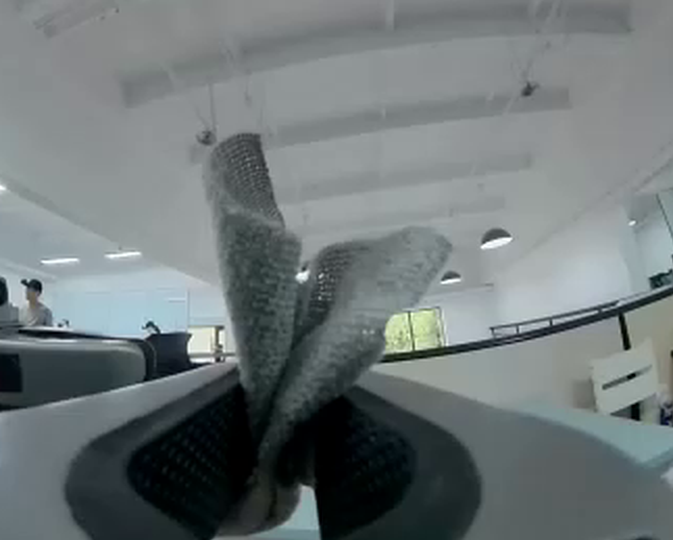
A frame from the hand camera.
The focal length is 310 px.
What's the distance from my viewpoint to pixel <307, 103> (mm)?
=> It's 3236mm away.
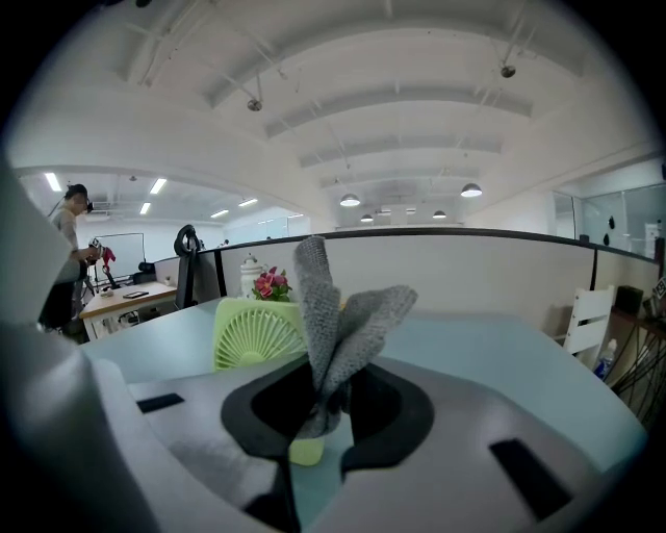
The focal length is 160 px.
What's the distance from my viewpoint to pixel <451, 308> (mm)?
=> It's 406mm away.
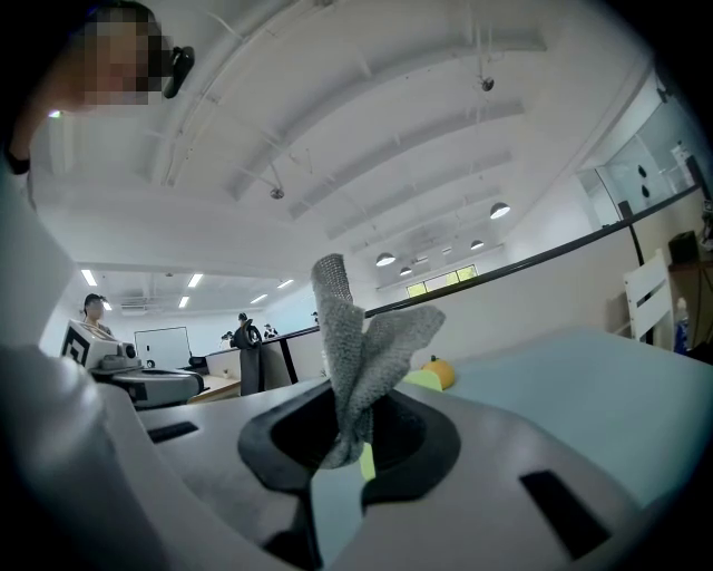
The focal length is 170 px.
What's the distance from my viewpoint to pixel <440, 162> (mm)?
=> It's 2928mm away.
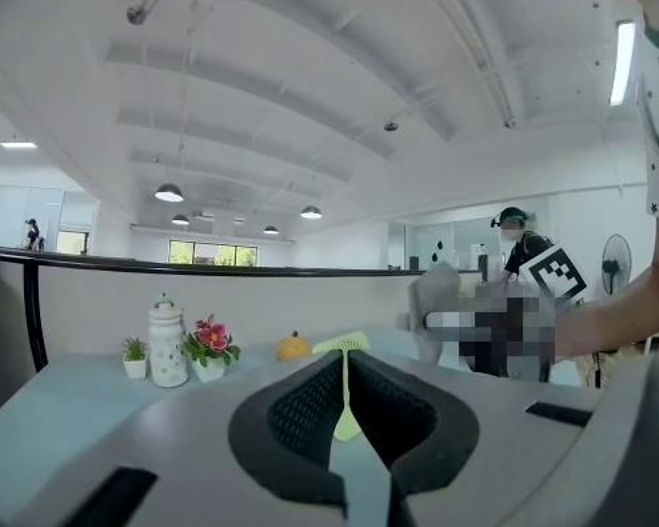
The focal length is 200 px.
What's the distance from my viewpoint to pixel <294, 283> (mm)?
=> It's 721mm away.
